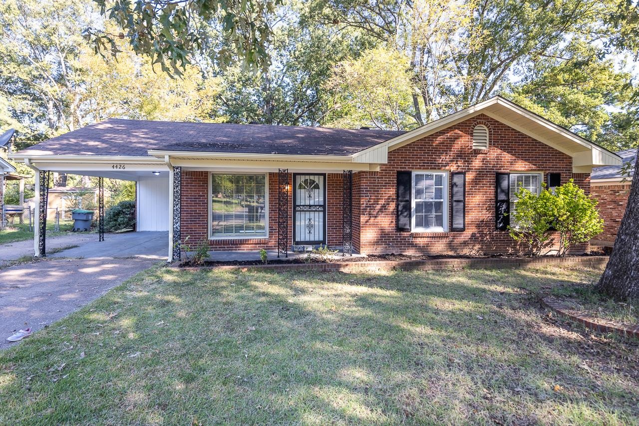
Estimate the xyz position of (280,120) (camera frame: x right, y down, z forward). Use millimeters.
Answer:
(-2799, -6682, 23438)

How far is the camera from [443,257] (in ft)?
27.5

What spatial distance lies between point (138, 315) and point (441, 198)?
7392mm

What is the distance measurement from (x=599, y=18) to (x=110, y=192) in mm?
28952

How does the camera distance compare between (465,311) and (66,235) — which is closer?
(465,311)

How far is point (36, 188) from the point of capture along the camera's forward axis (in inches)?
320

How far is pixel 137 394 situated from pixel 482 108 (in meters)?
8.68

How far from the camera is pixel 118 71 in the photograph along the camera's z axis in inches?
701

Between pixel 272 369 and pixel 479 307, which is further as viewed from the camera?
pixel 479 307

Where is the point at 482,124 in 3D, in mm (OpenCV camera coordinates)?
(4316, -2353, 8578)

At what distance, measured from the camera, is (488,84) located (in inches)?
789

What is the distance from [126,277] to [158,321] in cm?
284

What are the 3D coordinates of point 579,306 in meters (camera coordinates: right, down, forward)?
(3.64, 1.31, 4.54)

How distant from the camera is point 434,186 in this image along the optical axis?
8672 mm

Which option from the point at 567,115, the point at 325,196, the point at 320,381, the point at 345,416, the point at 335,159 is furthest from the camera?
the point at 567,115

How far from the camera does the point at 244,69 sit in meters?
4.34

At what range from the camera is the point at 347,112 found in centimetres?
2070

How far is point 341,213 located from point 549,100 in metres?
17.2

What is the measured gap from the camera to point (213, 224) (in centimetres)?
909

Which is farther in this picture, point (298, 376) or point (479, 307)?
point (479, 307)

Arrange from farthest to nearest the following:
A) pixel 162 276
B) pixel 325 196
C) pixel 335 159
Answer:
pixel 325 196 > pixel 335 159 > pixel 162 276

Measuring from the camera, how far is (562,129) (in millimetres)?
8039

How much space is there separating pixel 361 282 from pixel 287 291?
5.12 ft
